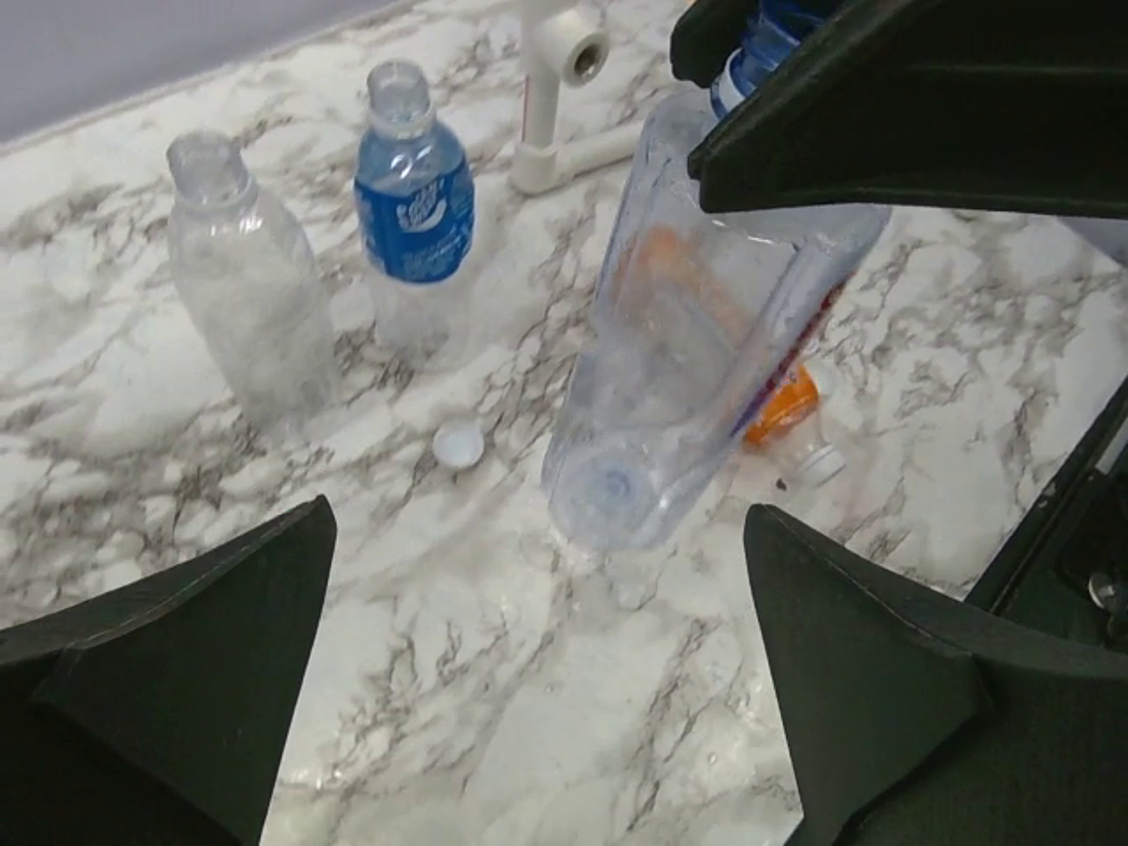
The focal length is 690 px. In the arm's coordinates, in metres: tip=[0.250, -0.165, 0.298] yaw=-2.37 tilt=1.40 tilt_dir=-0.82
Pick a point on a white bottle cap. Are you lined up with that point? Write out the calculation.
White bottle cap: pixel (460, 441)
Going straight down, the gripper lands at: (490, 713)
Error right in the image ≈ -0.030 m
Error up in the image ≈ 0.170 m
Image right, in the arm's axes = (cos(yaw), sin(yaw)) = (cos(-2.37), sin(-2.37)) = (-0.717, -0.697)
Image up, in the arm's axes = (-sin(yaw), cos(yaw)) = (0.697, -0.717)
Move = error right × image right + error up × image up = -0.030 × (-0.717, -0.697) + 0.170 × (0.697, -0.717) = (0.140, -0.101) m
Target = tip + move = (0.250, -0.165) + (0.140, -0.101) = (0.390, -0.266) m
Length of the move = √(0.140² + (-0.101)²) = 0.173 m
Lined up (within 0.02 m)? 0.173 ≥ 0.02, so no
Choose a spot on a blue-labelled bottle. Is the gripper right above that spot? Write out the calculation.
Blue-labelled bottle: pixel (413, 185)
Going straight down, the gripper lands at: (490, 713)
Error right in the image ≈ -0.057 m
Error up in the image ≈ 0.219 m
Image right, in the arm's axes = (cos(yaw), sin(yaw)) = (cos(-2.37), sin(-2.37)) = (-0.717, -0.697)
Image up, in the arm's axes = (-sin(yaw), cos(yaw)) = (0.697, -0.717)
Move = error right × image right + error up × image up = -0.057 × (-0.717, -0.697) + 0.219 × (0.697, -0.717) = (0.194, -0.117) m
Target = tip + move = (0.250, -0.165) + (0.194, -0.117) = (0.444, -0.282) m
Length of the move = √(0.194² + (-0.117)²) = 0.227 m
Lined up (within 0.02 m)? 0.227 ≥ 0.02, so no
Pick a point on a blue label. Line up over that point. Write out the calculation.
Blue label: pixel (416, 237)
Going straight down, the gripper lands at: (490, 713)
Error right in the image ≈ -0.057 m
Error up in the image ≈ 0.213 m
Image right, in the arm's axes = (cos(yaw), sin(yaw)) = (cos(-2.37), sin(-2.37)) = (-0.717, -0.697)
Image up, in the arm's axes = (-sin(yaw), cos(yaw)) = (0.697, -0.717)
Move = error right × image right + error up × image up = -0.057 × (-0.717, -0.697) + 0.213 × (0.697, -0.717) = (0.189, -0.113) m
Target = tip + move = (0.250, -0.165) + (0.189, -0.113) = (0.439, -0.278) m
Length of the move = √(0.189² + (-0.113)²) = 0.220 m
Lined up already (within 0.02 m)? 0.220 ≥ 0.02, so no
